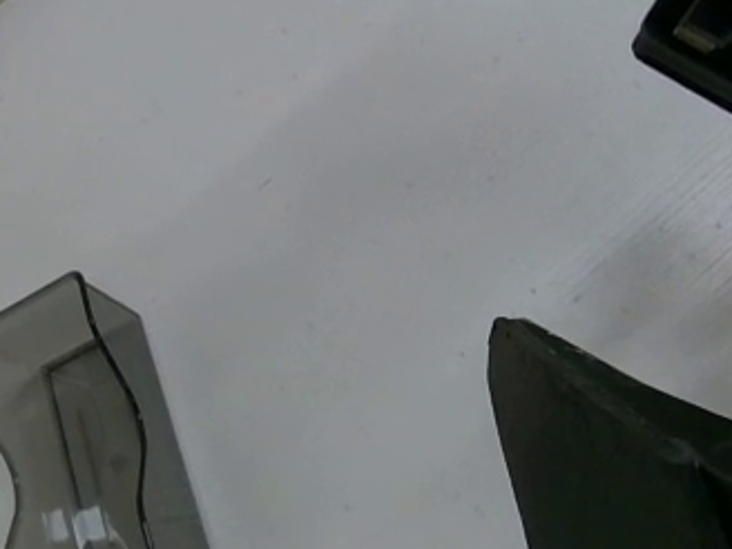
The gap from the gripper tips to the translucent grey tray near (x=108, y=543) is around 34 cm.
